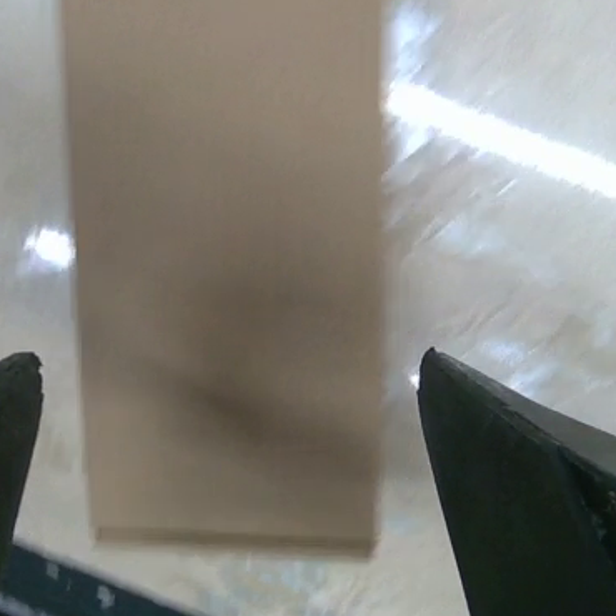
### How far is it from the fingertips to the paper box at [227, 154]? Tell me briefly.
My estimate: 6.4 centimeters.

